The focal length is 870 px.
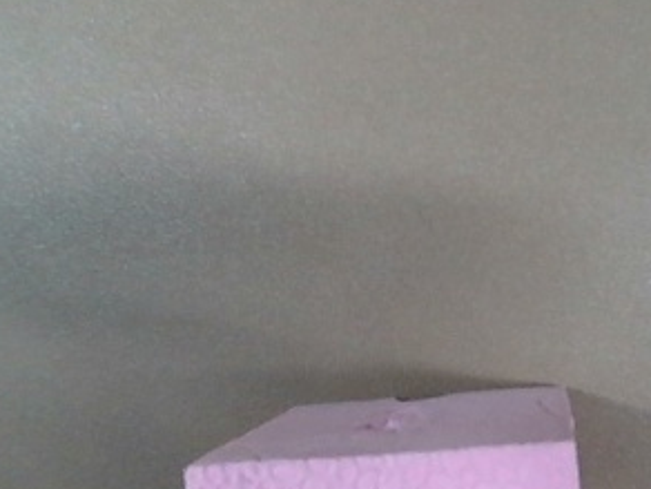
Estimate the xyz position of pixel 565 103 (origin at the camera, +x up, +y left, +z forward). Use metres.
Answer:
(0.029, -0.050, 0.177)

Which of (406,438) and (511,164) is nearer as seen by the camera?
(406,438)

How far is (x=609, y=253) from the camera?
0.175 m

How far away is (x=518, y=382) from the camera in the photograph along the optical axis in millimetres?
179

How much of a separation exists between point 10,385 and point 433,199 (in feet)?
0.350

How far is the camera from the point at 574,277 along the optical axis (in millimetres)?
176

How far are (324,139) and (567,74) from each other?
5.3 centimetres

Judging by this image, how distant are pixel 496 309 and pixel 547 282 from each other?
0.040 ft

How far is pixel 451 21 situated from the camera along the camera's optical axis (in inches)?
7.23

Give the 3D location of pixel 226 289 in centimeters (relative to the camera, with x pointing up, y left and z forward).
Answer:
(-1.0, 2.1, 19.5)

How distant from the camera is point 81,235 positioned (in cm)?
20.4

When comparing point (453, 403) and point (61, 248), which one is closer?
point (453, 403)

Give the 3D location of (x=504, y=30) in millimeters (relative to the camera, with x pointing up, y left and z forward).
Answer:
(44, -38, 181)

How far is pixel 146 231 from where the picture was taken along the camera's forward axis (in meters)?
0.200

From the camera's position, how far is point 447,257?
18.3cm

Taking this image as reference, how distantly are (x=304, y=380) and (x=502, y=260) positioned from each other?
0.167 feet

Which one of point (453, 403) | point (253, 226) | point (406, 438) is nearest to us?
point (406, 438)

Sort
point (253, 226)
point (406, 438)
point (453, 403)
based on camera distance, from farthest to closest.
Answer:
1. point (253, 226)
2. point (453, 403)
3. point (406, 438)

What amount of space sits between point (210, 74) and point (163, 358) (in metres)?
0.063

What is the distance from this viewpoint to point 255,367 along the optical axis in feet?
0.634

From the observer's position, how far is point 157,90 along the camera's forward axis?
19.9 cm

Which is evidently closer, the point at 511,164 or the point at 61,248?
the point at 511,164
